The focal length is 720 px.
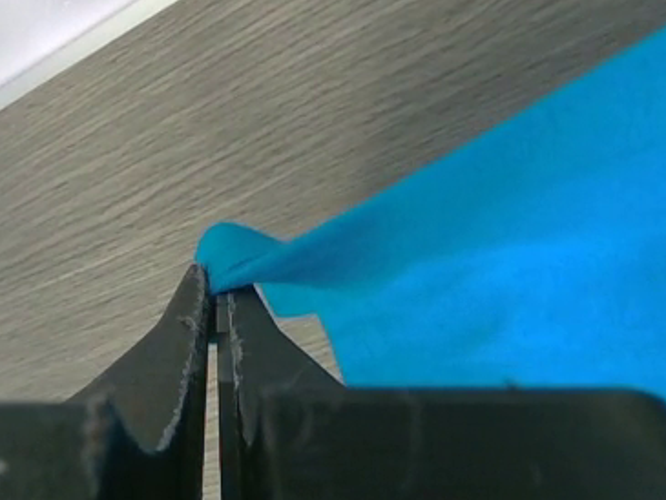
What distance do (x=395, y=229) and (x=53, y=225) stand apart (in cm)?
15.3

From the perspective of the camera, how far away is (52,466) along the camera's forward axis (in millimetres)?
31

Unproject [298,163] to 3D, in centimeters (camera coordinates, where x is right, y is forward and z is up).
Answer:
(-1.3, 25.3, 3.1)

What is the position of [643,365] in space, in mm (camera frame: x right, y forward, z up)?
(88, 222, -33)

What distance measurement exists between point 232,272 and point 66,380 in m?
0.186

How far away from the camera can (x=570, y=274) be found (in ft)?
0.727

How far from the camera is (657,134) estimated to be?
0.669 feet

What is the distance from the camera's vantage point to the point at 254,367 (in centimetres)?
9.4

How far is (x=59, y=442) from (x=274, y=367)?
6.3 cm

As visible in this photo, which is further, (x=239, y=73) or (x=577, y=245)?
(x=239, y=73)

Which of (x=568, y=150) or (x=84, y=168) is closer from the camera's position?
(x=568, y=150)

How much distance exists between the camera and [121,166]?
10.98 inches

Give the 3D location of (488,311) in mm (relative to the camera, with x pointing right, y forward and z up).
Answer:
(47, 229, -18)

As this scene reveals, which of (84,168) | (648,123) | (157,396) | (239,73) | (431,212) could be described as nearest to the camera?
(157,396)

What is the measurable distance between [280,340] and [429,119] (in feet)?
0.479

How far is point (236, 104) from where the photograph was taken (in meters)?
0.259

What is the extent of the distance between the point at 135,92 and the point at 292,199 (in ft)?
0.260

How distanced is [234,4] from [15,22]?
8.9 centimetres

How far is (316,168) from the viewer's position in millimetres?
251

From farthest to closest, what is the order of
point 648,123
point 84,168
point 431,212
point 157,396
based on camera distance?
point 84,168 → point 431,212 → point 648,123 → point 157,396

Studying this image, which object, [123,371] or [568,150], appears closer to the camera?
[123,371]

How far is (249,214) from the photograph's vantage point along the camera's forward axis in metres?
0.262

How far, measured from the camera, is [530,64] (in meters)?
0.224
